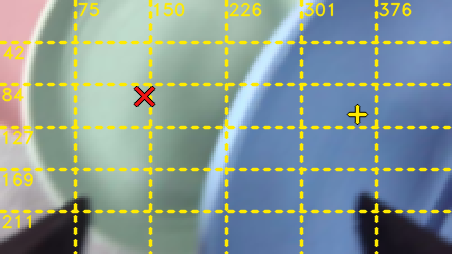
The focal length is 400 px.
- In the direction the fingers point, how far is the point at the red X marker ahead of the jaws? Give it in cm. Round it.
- 12 cm.
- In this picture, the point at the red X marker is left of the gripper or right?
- Left.
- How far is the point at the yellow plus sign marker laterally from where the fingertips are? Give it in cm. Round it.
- Right: 5 cm.
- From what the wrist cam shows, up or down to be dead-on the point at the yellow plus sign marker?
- Up.
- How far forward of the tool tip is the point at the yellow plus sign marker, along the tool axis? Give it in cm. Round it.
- 4 cm.
